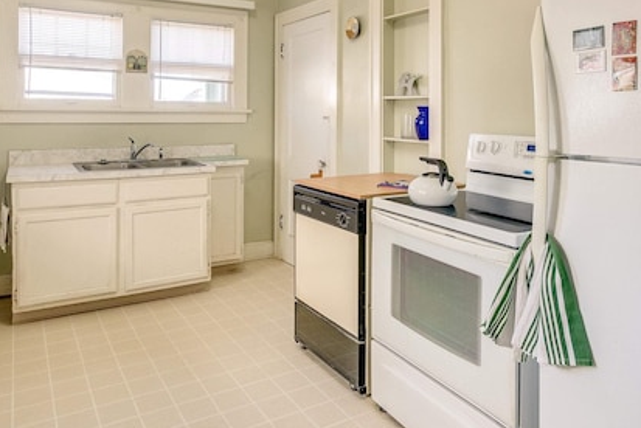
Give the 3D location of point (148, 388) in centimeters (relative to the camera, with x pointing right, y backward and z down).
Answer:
(-83, -263, 84)

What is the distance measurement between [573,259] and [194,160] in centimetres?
352

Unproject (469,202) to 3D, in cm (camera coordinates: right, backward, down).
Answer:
(61, -221, -5)

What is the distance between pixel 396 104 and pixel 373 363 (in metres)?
1.79

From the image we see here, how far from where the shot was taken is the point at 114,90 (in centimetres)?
417

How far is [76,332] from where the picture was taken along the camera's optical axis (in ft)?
10.9

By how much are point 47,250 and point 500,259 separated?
2.85m

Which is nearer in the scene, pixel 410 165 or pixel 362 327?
pixel 362 327

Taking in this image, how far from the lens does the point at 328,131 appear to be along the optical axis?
4161mm

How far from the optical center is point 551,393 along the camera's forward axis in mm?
1525

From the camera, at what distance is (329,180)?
3053 millimetres

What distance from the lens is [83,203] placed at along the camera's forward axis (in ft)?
11.4

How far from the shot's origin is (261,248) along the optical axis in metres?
5.04

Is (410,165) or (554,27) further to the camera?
(410,165)

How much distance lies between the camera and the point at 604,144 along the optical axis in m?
1.33

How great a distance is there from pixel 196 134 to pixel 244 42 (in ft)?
2.98

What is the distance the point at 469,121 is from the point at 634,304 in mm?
1698

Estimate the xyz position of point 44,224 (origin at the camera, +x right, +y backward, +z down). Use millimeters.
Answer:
(-1724, -3377, 61)

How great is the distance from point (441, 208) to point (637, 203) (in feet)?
3.02

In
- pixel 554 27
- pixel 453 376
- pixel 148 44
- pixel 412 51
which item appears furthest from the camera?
pixel 148 44

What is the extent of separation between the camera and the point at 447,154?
3.00 metres

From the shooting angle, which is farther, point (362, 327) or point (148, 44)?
point (148, 44)

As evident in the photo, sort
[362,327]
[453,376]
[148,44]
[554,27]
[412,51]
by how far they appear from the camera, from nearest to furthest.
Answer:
[554,27], [453,376], [362,327], [412,51], [148,44]
